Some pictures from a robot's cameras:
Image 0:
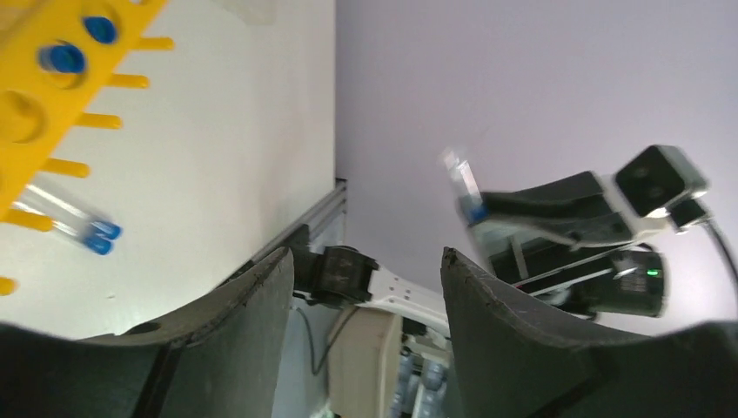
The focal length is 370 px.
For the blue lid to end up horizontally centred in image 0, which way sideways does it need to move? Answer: Right.
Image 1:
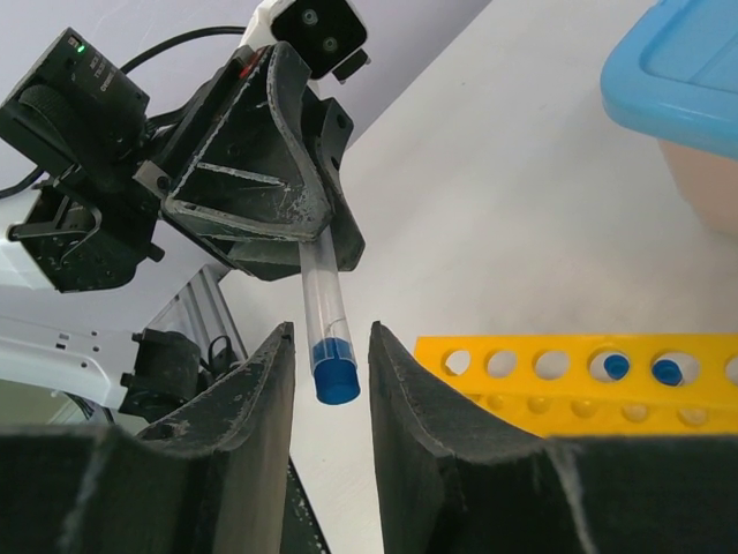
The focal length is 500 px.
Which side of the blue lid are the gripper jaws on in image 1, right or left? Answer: Left.
